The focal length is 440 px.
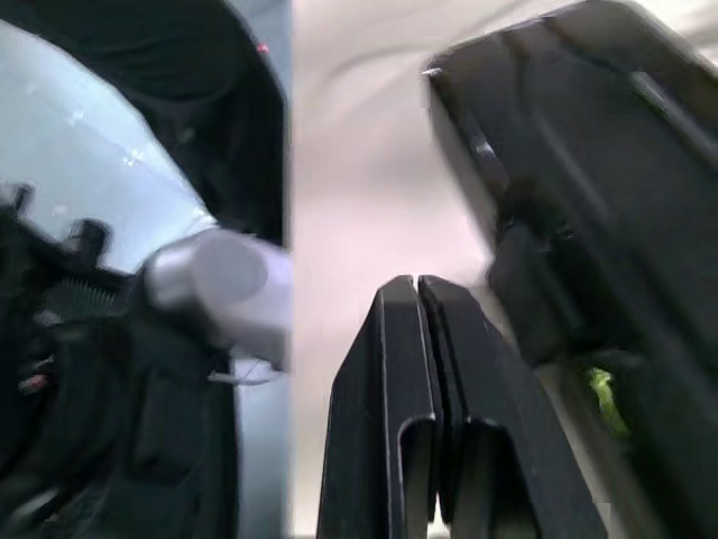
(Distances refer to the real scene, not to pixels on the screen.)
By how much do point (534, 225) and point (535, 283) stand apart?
0.01 m

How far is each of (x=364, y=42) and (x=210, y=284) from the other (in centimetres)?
21.4

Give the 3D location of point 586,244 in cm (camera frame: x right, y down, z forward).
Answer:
(5.2, -0.6, 9.9)

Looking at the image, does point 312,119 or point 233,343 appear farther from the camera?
point 233,343

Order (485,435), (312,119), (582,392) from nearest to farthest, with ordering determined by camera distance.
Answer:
(485,435), (582,392), (312,119)

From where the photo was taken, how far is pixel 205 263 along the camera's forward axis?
360 millimetres

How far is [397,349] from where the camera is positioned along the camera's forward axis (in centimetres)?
6.6

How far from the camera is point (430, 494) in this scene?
0.06 meters

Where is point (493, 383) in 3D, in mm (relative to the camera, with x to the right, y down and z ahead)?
(19, 16, 62)

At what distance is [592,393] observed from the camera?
0.303 feet

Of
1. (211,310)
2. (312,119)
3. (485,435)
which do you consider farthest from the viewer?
(211,310)

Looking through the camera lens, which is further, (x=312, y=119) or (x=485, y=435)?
(x=312, y=119)

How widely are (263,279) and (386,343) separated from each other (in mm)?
320

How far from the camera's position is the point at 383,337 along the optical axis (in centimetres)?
6.8

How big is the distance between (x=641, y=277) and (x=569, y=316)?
0.02 meters

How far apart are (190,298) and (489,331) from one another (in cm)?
30.9

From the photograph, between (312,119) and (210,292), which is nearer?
(312,119)

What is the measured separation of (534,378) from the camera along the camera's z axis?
2.59 inches

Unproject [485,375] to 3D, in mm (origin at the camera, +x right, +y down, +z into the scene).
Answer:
(19, 15, 63)

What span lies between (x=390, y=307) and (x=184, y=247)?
1.084 feet

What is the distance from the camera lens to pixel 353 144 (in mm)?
200

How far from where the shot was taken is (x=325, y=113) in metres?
0.22

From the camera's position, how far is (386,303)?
0.08 meters
